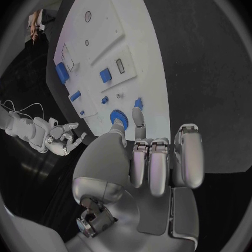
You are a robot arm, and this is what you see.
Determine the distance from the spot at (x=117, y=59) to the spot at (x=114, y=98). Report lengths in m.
The distance is about 0.085 meters.
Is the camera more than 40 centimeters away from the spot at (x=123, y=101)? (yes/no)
no
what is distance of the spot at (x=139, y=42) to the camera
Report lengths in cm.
The depth is 10.9 centimeters.
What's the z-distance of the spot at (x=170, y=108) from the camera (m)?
Estimated at 0.152 meters.
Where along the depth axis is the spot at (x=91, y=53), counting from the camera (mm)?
The camera is 150 millimeters from the spot at (x=91, y=53).
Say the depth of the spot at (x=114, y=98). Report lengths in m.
It's 0.206 meters away.
